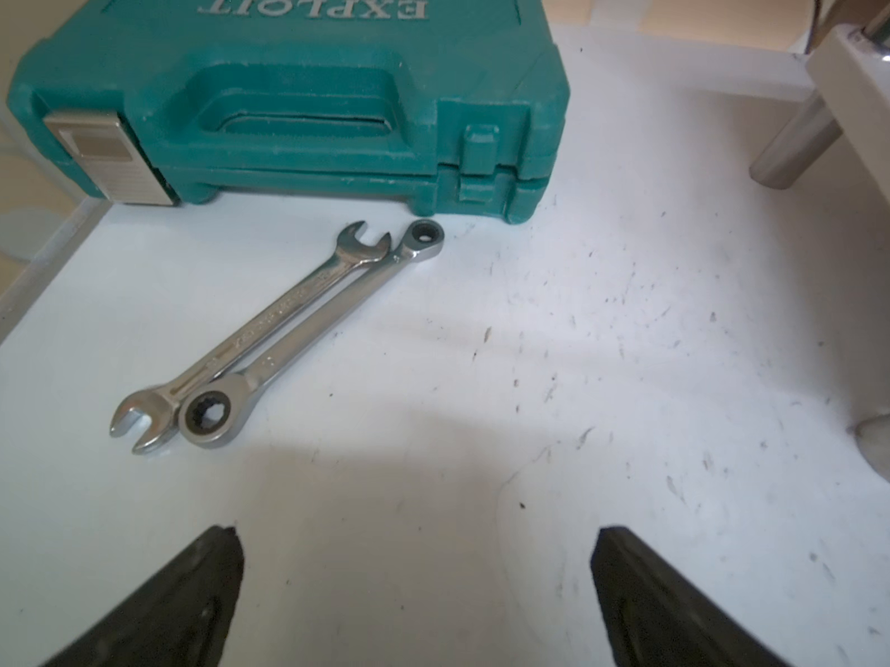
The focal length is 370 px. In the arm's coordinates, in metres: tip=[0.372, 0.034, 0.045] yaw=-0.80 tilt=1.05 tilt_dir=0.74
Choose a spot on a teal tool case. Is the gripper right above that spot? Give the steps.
Teal tool case: at (407, 101)
Where the gripper would land: (413, 556)
Error right in the picture ≈ -0.005 m
Error up in the picture ≈ 0.151 m
Picture right, in the arm's axes = (cos(yaw), sin(yaw)) = (cos(-0.80), sin(-0.80)) = (0.697, -0.717)
Picture up, in the arm's axes = (-sin(yaw), cos(yaw)) = (0.717, 0.697)
Move = error right * picture right + error up * picture up = -0.005 * (0.697, -0.717) + 0.151 * (0.717, 0.697) = (0.105, 0.109) m
New position = tip + move = (0.372, 0.034) + (0.105, 0.109) = (0.477, 0.143) m
Distance to move = sqrt(0.105^2 + 0.109^2) = 0.151 m
Lined up (within 0.02 m)? 0.151 >= 0.02, so no
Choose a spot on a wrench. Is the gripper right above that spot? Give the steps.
Wrench: at (157, 401)
Where the gripper would land: (413, 556)
Error right in the picture ≈ -0.098 m
Error up in the picture ≈ 0.049 m
Picture right, in the arm's axes = (cos(yaw), sin(yaw)) = (cos(-0.80), sin(-0.80)) = (0.697, -0.717)
Picture up, in the arm's axes = (-sin(yaw), cos(yaw)) = (0.717, 0.697)
Move = error right * picture right + error up * picture up = -0.098 * (0.697, -0.717) + 0.049 * (0.717, 0.697) = (-0.033, 0.104) m
New position = tip + move = (0.372, 0.034) + (-0.033, 0.104) = (0.339, 0.138) m
Distance to move = sqrt((-0.033)^2 + 0.104^2) = 0.109 m
Lined up (within 0.02 m)? 0.109 >= 0.02, so no
